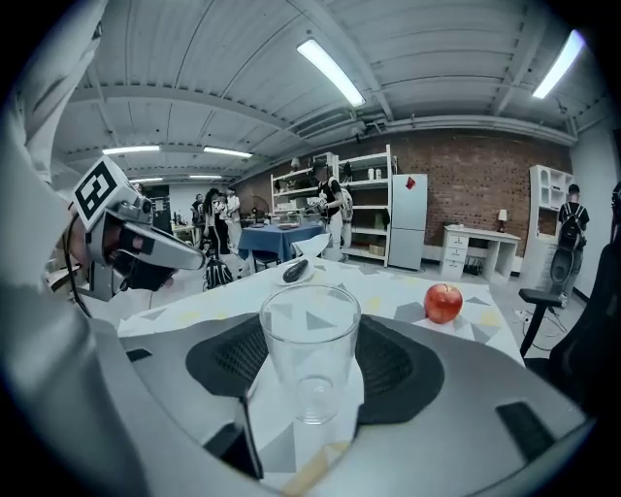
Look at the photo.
Pixel (331,188) is at a depth of 1.70 m.
From where the picture was taken, pixel (284,270) is about 0.52 m away.
From where the picture was taken, pixel (254,158) is about 4.16 m away.
The range from the camera to pixel (401,183) is 1.93 m.
Relative to the camera, pixel (387,217) sits at a depth of 2.11 m.
